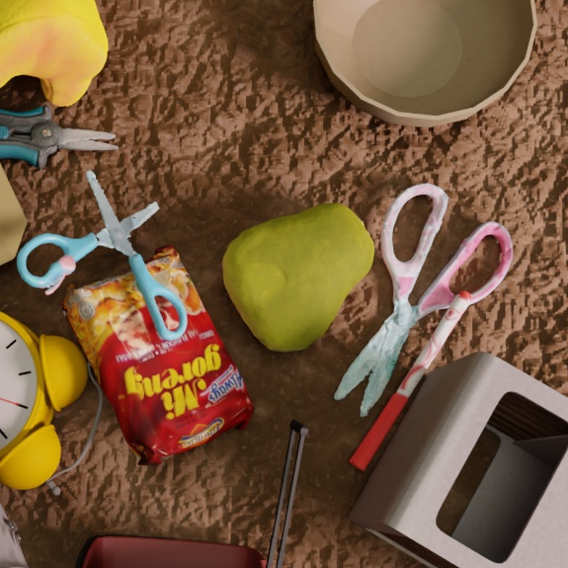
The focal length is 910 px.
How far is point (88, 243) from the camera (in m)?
0.568
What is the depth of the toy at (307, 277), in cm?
61.5
